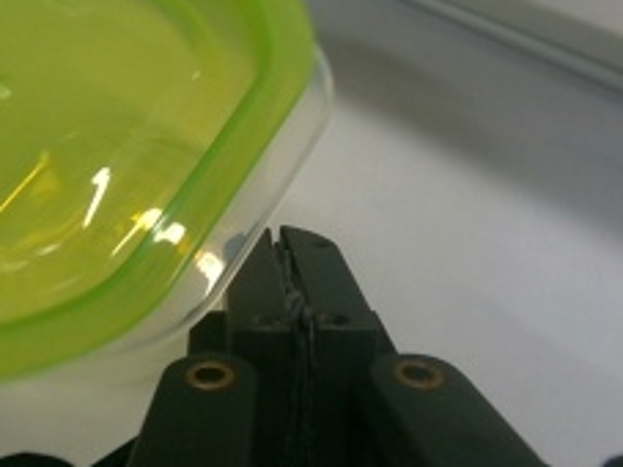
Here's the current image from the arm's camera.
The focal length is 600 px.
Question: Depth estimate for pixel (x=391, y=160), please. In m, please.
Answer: 0.159 m

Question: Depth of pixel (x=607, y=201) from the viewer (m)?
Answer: 0.150 m

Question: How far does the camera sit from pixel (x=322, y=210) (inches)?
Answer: 6.0 in

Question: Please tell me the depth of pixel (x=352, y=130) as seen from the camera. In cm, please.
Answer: 16.4 cm

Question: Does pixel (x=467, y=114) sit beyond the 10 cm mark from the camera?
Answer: yes

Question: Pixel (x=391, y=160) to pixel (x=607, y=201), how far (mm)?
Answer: 50 mm

